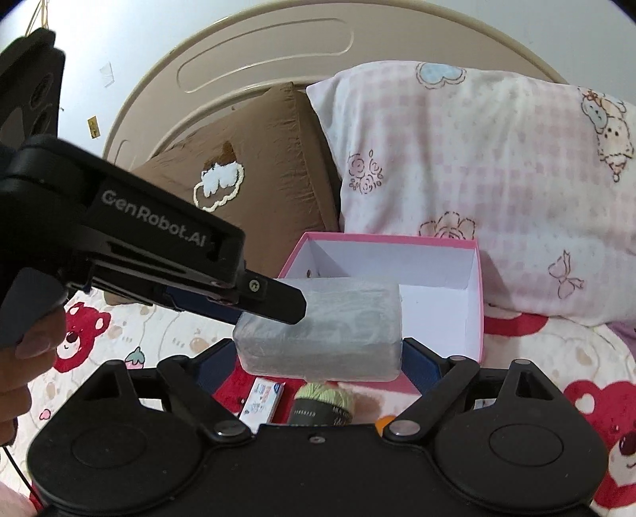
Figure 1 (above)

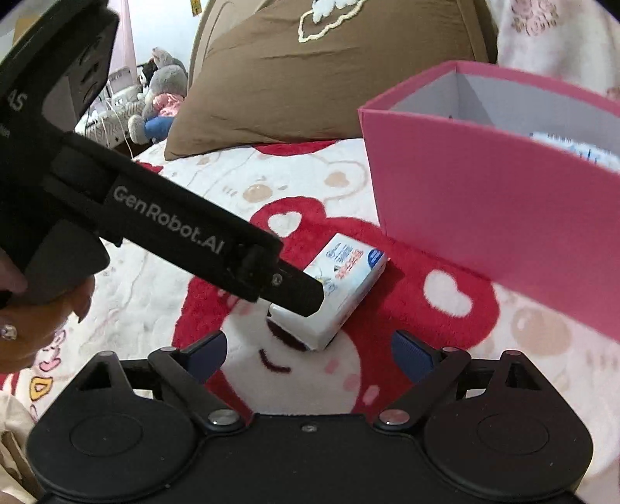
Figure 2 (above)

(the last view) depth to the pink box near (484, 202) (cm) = 13.9
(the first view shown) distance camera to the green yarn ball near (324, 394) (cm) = 33.6
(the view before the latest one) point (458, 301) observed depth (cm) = 45.5
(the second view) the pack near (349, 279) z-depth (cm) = 18.2
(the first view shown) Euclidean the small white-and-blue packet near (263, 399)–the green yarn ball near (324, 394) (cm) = 10.6
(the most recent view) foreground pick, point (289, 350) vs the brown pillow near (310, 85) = point (289, 350)
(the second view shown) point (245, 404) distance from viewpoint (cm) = 15.4
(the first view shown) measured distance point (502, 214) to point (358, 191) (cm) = 24.0
